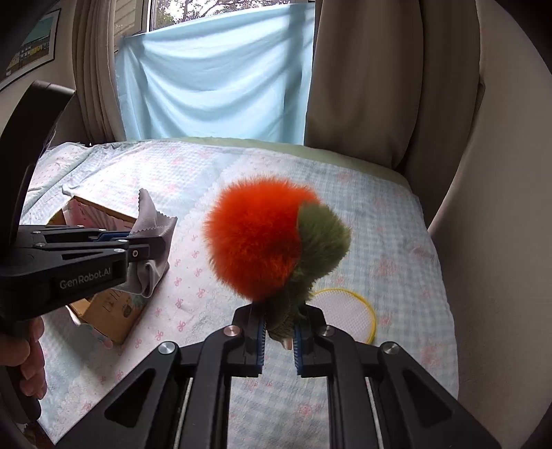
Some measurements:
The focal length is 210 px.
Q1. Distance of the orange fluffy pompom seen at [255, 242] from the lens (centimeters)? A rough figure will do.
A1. 9 centimeters

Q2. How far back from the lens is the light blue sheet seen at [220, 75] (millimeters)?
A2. 755 millimeters

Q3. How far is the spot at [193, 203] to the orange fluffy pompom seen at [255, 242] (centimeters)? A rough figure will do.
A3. 41 centimeters

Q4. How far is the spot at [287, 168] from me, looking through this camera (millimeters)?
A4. 558 millimeters

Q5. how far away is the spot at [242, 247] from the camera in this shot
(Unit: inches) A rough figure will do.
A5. 3 inches

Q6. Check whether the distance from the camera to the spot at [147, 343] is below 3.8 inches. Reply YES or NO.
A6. NO

